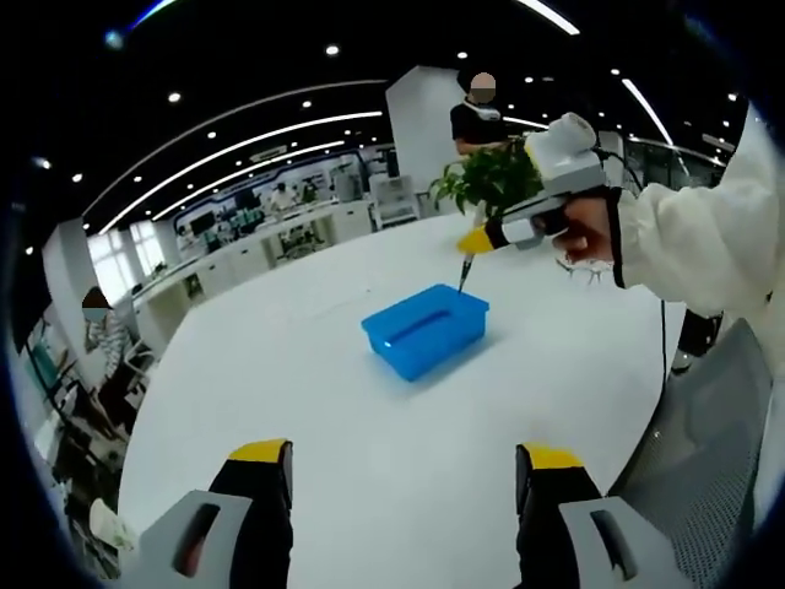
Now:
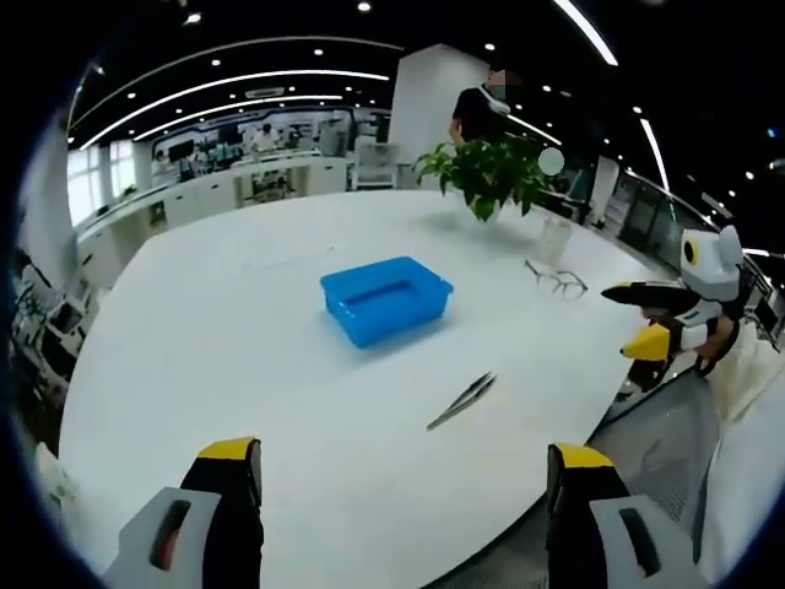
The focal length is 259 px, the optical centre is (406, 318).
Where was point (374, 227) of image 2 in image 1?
[405, 262]
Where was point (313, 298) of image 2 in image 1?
[356, 341]
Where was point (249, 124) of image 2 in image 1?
[263, 186]
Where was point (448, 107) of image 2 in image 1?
[446, 128]
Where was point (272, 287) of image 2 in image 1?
[318, 338]
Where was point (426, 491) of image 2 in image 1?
[487, 507]
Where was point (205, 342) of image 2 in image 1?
[260, 398]
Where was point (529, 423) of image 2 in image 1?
[584, 423]
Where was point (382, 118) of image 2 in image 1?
[388, 153]
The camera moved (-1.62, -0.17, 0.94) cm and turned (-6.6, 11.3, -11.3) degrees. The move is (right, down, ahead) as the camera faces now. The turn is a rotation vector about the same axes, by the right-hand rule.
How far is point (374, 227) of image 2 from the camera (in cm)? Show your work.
Same point in image 1: (405, 262)
Lens distortion: small
Corrected for the turn = (405, 262) rotated by (6.6, -11.3, 11.3) degrees = (367, 224)
Parallax in x = 367 − 374 = -7 px, too small to triangulate
Depth by eye ≈ 68.5 cm
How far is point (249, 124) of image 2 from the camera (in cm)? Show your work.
Same point in image 1: (263, 186)
Lens distortion: too large to triangulate
Depth by eye ≈ 322.1 cm
